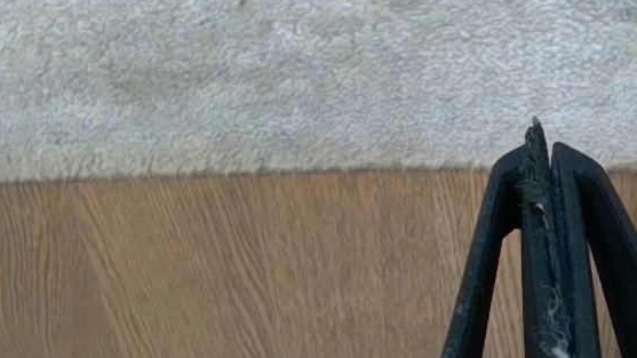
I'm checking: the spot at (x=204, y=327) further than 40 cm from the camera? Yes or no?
yes
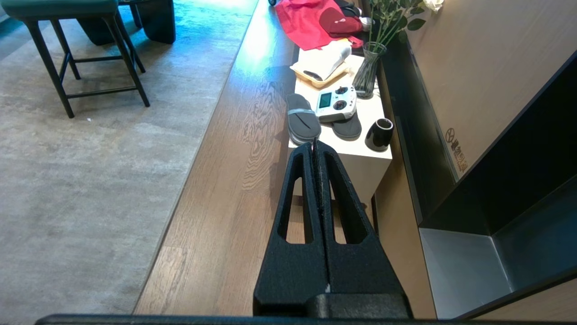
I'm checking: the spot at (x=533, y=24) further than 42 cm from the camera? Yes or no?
yes
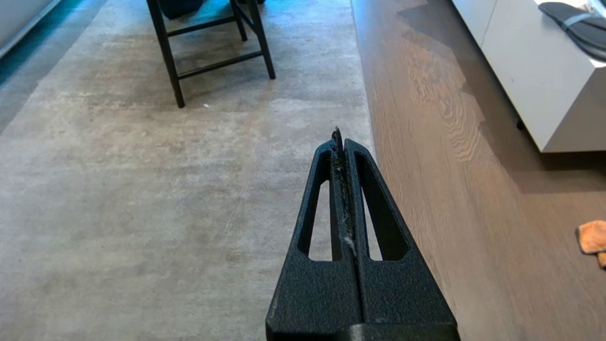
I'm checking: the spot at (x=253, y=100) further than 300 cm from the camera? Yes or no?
no
